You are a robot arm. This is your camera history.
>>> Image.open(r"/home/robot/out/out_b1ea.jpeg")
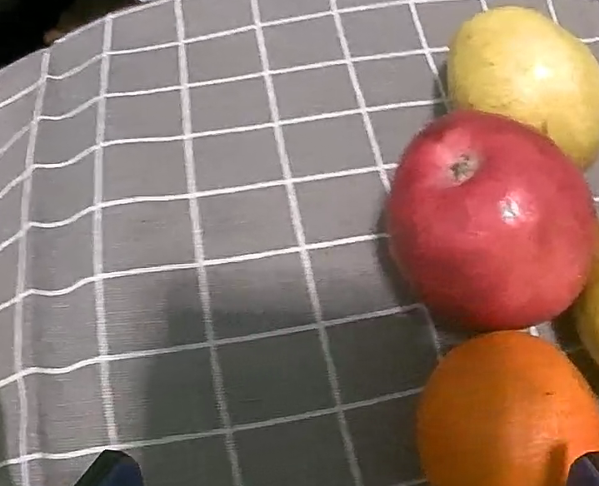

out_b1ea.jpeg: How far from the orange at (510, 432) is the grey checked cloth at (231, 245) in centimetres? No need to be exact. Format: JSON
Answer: {"result_cm": 13}
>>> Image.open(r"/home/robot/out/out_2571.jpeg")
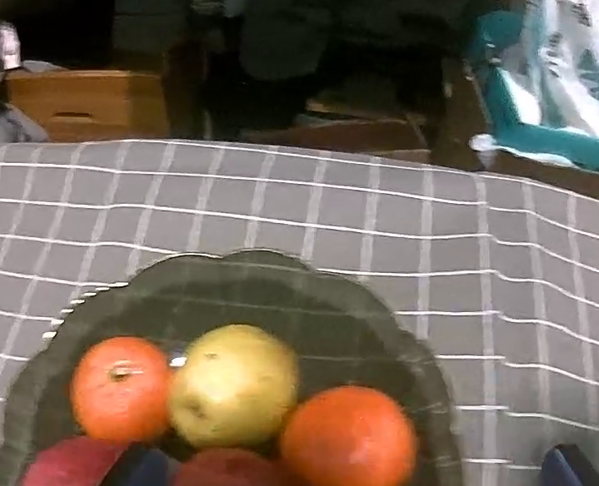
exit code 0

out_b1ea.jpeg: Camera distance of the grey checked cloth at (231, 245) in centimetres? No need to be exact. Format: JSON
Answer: {"result_cm": 20}
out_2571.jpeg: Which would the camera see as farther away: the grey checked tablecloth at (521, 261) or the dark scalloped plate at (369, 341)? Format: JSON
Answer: {"result": "grey checked tablecloth"}
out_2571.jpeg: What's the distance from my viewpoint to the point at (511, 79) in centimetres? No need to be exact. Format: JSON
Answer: {"result_cm": 59}
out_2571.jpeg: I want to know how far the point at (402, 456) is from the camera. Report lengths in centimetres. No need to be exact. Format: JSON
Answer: {"result_cm": 22}
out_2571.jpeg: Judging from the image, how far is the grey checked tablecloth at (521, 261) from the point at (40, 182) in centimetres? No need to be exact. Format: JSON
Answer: {"result_cm": 38}
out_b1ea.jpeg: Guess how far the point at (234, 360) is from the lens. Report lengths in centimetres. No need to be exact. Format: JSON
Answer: {"result_cm": 18}
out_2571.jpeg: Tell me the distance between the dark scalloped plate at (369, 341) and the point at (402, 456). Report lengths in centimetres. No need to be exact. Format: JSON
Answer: {"result_cm": 7}
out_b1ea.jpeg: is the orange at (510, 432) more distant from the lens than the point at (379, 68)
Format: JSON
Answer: {"result": false}
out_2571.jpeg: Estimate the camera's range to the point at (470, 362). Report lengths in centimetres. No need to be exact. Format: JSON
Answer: {"result_cm": 28}
